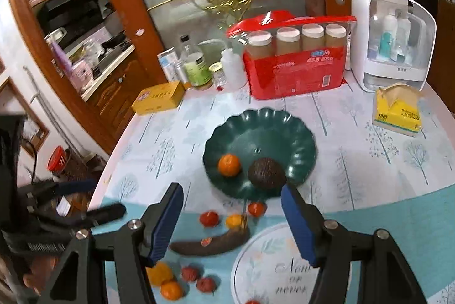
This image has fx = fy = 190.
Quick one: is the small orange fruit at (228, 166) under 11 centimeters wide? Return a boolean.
True
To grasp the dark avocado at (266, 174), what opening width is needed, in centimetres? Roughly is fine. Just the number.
6
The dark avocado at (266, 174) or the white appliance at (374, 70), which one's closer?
dark avocado
